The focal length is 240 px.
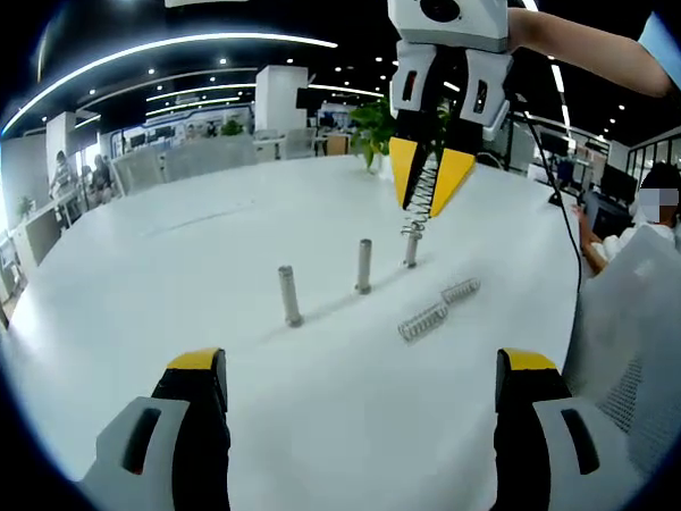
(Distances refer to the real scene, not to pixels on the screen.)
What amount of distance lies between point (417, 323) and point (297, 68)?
5.796 m

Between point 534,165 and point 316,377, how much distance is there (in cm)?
576.9

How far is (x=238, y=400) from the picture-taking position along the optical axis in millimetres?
145

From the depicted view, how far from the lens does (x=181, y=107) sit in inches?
162.64

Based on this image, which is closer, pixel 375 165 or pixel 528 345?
pixel 528 345

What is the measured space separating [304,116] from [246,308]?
17.832 feet

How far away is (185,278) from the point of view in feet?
0.892

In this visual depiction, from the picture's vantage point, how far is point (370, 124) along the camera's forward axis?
67.5 centimetres

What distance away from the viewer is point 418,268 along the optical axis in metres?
0.299

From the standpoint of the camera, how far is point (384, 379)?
16.6 centimetres

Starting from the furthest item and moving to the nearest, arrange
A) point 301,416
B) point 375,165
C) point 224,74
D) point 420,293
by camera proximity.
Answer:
point 224,74 > point 375,165 > point 420,293 > point 301,416

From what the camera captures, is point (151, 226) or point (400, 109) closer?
point (400, 109)

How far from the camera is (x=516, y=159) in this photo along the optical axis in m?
4.232

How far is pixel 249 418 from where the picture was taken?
13.3 cm

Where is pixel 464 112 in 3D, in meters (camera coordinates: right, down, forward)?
(0.077, -0.089, 0.116)

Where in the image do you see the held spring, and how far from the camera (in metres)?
(419, 201), 0.163 metres

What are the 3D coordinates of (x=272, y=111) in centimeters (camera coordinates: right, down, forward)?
(-146.8, -299.7, 427.4)

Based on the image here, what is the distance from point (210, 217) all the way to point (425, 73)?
47.6 cm
